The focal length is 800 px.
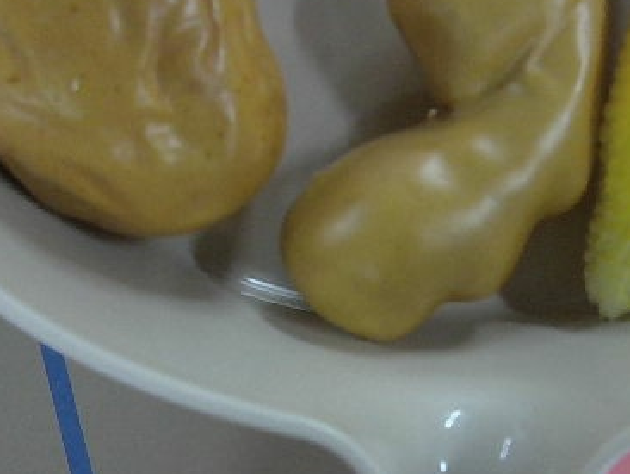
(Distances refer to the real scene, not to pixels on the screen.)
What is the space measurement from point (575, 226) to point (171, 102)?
0.269ft

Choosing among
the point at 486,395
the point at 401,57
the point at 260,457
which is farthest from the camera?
the point at 260,457

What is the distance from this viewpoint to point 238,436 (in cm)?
40.8

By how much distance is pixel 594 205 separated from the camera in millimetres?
157

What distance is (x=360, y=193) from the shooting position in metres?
0.14

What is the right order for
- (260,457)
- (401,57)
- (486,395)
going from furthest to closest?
(260,457) > (401,57) > (486,395)

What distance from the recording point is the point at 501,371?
14.1 centimetres

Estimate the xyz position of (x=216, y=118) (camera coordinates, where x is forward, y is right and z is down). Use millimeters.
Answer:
(138, -16, -20)

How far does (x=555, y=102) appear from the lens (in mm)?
146

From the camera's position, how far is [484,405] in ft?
0.43

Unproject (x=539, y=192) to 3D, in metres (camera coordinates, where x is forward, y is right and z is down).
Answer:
(0.147, 0.042, -0.008)

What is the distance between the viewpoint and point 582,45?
14.7cm

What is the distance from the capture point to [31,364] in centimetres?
42.7

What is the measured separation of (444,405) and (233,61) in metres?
0.07

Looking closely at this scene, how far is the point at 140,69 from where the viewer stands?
0.440 ft

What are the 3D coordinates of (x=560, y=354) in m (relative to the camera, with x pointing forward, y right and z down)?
(0.145, 0.046, 0.022)

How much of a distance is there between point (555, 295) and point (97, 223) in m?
0.09

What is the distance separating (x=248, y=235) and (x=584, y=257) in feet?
0.23

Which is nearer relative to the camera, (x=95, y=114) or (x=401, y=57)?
(x=95, y=114)

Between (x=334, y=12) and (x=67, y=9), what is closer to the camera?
(x=67, y=9)

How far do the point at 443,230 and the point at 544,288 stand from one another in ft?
0.11

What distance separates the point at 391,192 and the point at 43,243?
0.195 ft
